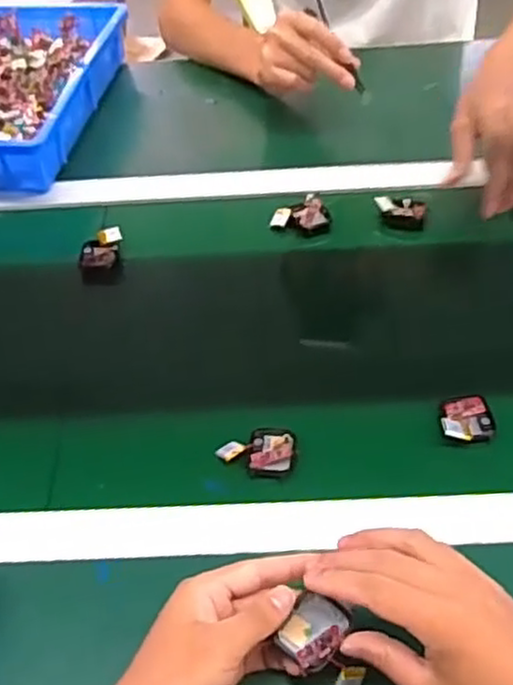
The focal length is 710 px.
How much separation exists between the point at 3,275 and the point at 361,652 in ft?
3.543

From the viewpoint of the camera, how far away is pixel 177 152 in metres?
0.883

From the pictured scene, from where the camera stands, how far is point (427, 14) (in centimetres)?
106.2

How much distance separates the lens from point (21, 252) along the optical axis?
1288mm

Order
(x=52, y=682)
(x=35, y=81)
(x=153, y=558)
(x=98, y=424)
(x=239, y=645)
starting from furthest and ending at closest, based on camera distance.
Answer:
(x=35, y=81)
(x=98, y=424)
(x=153, y=558)
(x=52, y=682)
(x=239, y=645)

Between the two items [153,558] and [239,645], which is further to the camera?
[153,558]

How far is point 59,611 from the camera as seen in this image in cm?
46.4

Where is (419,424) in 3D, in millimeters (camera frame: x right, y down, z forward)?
(130, 66, 565)

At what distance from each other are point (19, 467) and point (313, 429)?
0.230 m

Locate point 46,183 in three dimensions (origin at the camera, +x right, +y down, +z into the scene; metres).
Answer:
(-0.225, -0.164, 0.808)

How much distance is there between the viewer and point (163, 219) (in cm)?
78.2

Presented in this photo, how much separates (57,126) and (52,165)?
0.129ft

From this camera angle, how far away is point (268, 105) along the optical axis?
37.01 inches

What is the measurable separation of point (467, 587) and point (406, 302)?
2.907 ft

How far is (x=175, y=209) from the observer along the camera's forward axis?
0.780 meters

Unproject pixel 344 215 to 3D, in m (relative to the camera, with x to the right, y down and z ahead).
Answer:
(0.089, -0.122, 0.751)

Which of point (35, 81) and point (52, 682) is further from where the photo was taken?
point (35, 81)

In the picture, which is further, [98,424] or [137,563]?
[98,424]

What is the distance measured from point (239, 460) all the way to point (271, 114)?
0.538m

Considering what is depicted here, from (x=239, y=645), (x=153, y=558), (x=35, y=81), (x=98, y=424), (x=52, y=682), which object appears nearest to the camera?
(x=239, y=645)

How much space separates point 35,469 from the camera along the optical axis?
54.5 cm

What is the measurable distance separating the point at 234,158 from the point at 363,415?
433 mm

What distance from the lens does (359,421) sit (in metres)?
0.566
